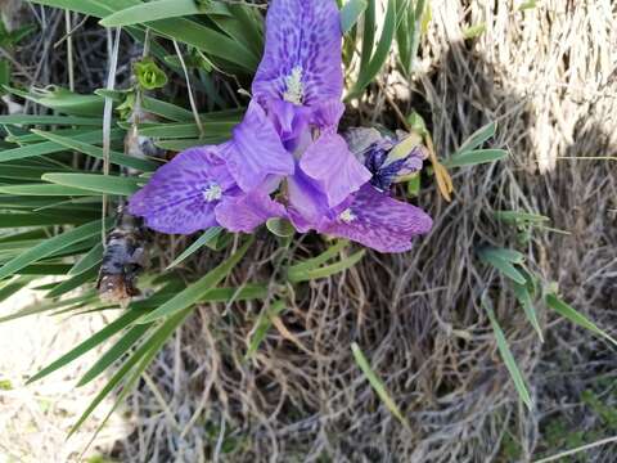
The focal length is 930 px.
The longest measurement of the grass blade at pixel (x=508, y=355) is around 0.037 m.
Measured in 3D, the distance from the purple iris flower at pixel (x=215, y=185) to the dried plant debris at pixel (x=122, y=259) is 0.039 m.
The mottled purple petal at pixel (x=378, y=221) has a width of 0.015 m.
